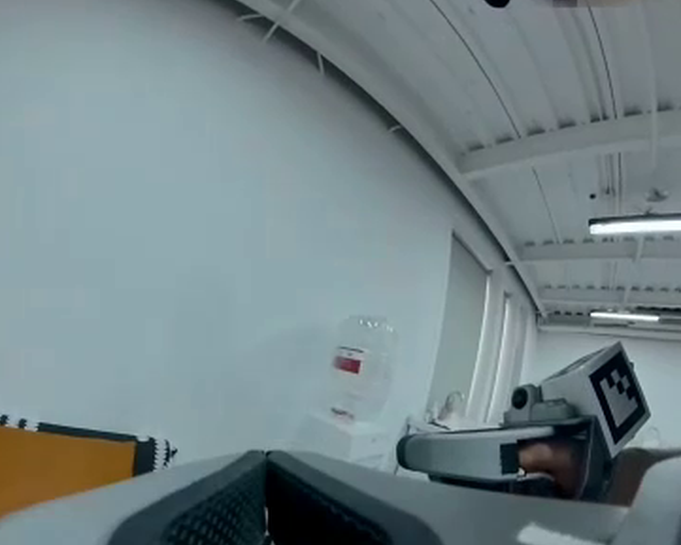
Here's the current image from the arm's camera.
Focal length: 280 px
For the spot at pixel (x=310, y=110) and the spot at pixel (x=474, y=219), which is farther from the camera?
the spot at pixel (x=474, y=219)

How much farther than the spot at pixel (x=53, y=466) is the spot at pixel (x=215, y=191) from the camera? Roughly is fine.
roughly 0.8 m

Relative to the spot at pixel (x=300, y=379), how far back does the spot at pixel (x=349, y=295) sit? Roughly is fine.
roughly 0.3 m

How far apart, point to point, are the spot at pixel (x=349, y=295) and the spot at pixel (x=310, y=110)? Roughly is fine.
roughly 1.2 m

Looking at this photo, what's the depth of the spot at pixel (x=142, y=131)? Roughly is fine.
roughly 1.0 m

